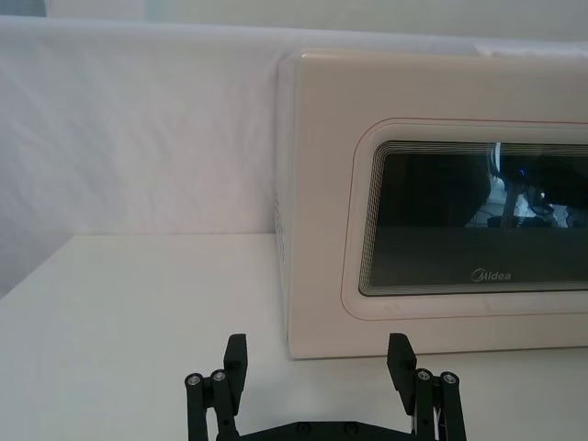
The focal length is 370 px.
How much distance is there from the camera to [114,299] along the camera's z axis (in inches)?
15.94

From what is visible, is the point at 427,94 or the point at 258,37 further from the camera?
the point at 258,37

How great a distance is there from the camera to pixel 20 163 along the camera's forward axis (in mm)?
503

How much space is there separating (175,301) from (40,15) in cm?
49.1

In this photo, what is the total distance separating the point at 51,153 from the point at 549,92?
572 mm

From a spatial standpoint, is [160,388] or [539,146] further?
[160,388]

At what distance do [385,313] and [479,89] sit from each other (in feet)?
0.58

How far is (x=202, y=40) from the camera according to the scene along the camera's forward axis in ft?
1.52

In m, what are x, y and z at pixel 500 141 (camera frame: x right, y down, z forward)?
(0.139, -0.055, 0.247)

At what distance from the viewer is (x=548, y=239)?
0.29 meters

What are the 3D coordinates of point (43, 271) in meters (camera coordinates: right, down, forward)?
(-0.318, 0.064, 0.452)

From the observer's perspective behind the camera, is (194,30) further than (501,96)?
Yes

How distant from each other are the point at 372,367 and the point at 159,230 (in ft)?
1.28

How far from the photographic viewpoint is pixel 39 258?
56.2 centimetres

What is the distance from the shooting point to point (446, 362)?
1.042ft

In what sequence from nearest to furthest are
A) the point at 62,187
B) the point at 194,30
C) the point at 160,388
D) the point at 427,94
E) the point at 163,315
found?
the point at 427,94 < the point at 160,388 < the point at 163,315 < the point at 194,30 < the point at 62,187

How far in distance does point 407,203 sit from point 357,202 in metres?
0.04

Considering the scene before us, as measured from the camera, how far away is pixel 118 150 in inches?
20.07

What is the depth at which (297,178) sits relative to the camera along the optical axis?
24.2 centimetres

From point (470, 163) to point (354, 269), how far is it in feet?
0.37

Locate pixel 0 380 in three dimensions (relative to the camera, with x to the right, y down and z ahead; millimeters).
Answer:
(-242, 131, 295)

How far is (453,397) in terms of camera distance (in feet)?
0.46

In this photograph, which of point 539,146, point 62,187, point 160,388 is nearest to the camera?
point 539,146
